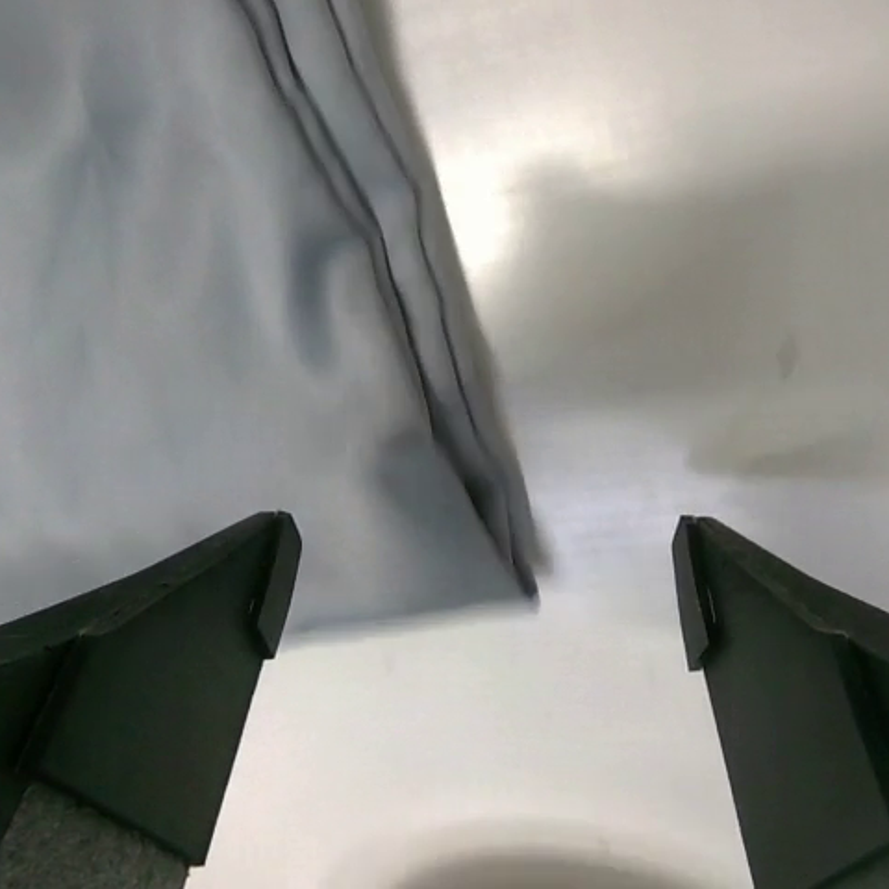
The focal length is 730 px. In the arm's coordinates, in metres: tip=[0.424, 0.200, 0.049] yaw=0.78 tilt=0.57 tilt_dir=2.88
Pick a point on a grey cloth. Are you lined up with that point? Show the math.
Grey cloth: at (125, 334)
Spot straight below the gripper: (525, 473)
Gap right in the image ≈ -0.110 m
Gap up in the image ≈ 0.028 m
Image right, in the arm's axes = (cos(yaw), sin(yaw)) = (cos(0.78), sin(0.78)) = (0.711, 0.703)
Image up, in the arm's axes = (-sin(yaw), cos(yaw)) = (-0.703, 0.711)
Move = gap right · image right + gap up · image up = -0.110 · (0.711, 0.703) + 0.028 · (-0.703, 0.711) = (-0.098, -0.057) m
New position = tip + move = (0.424, 0.200) + (-0.098, -0.057) = (0.326, 0.143) m
Length of the move = √((-0.098)² + (-0.057)²) = 0.113 m
Lined up (within 0.02 m)? 0.113 ≥ 0.02, so no
